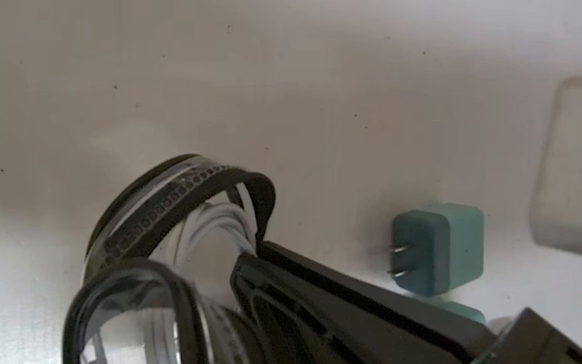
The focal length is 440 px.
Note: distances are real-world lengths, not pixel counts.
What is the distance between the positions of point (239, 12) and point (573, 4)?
25.8 centimetres

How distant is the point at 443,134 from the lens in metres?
0.275

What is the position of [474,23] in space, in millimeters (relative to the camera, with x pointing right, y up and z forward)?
(103, 86, 282)

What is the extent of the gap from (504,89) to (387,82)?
9.9 centimetres

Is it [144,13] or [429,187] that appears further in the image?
[429,187]

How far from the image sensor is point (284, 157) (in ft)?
0.699

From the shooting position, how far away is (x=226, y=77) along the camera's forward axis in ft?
0.629

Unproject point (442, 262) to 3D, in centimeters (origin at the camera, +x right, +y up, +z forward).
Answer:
(7.7, -4.1, 24.7)

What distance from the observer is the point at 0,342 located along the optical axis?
5.73 inches

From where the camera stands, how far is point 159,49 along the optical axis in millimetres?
173

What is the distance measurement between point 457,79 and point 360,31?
0.252 feet

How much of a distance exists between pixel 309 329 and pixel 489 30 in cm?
22.5

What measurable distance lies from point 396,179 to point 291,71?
3.45 inches

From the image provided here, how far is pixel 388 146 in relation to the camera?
252mm

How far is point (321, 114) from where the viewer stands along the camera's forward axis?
0.734 feet

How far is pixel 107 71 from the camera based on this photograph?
162mm

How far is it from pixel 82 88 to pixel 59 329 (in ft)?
0.294

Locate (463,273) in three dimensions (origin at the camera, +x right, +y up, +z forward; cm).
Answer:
(9.1, -4.7, 25.6)

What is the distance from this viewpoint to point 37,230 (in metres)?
0.151
